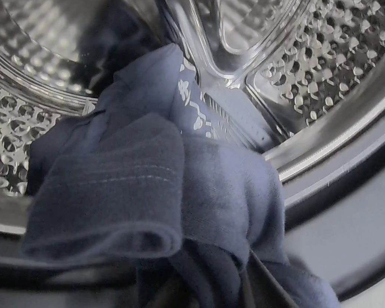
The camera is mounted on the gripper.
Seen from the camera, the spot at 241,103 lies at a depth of 11.3 inches.
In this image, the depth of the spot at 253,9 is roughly 8.7 inches.
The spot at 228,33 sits 9.6 inches from the camera.
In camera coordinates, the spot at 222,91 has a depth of 11.5 inches.
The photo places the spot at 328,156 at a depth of 3.9 inches.
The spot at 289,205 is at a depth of 4.0 inches.
